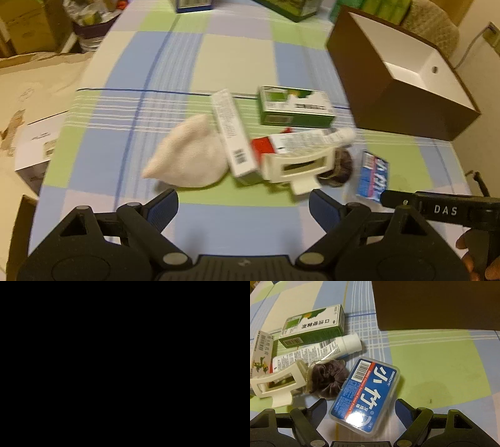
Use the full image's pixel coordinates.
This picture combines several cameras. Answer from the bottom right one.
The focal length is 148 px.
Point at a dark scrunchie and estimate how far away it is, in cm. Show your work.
Location: (328, 379)
Endpoints: (326, 397), (332, 359)
Apparent size = √((332 − 326)² + (397 − 359)²) = 38 px
True size ≈ 4.8 cm
Distance from the camera = focal length × true size ÷ apparent size = 148 × 4.8 ÷ 38 = 18.7 cm
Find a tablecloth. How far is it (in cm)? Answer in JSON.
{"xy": [430, 368], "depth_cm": 18.4}
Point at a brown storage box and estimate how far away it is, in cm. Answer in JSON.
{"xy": [440, 297], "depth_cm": 15.2}
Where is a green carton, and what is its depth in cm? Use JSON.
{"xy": [314, 326], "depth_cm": 21.6}
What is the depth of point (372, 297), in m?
0.265
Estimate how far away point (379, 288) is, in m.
0.154
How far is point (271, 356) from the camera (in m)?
0.245
